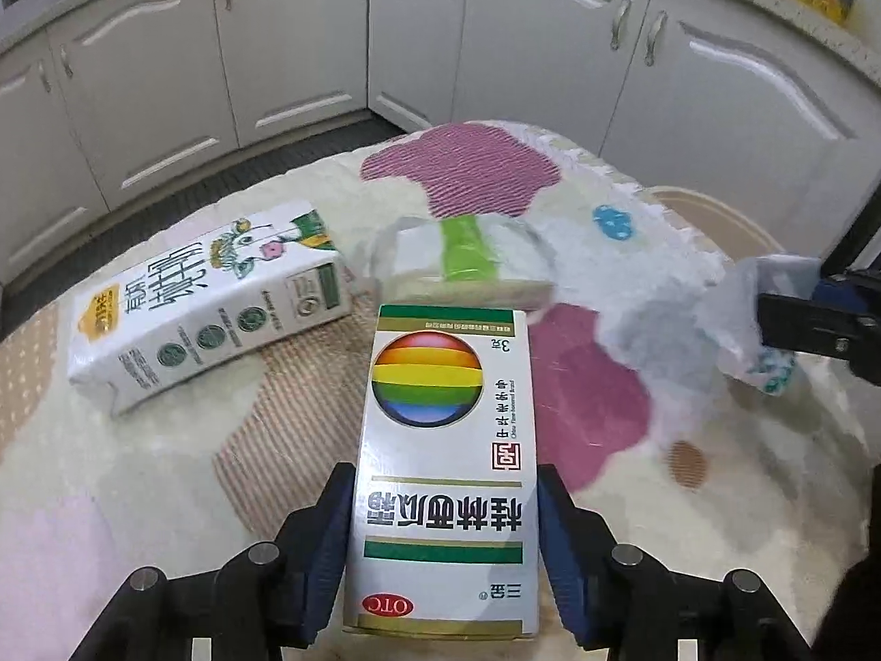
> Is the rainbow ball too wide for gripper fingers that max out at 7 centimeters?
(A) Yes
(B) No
(B)
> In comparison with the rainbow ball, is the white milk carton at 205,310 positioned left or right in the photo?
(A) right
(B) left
(B)
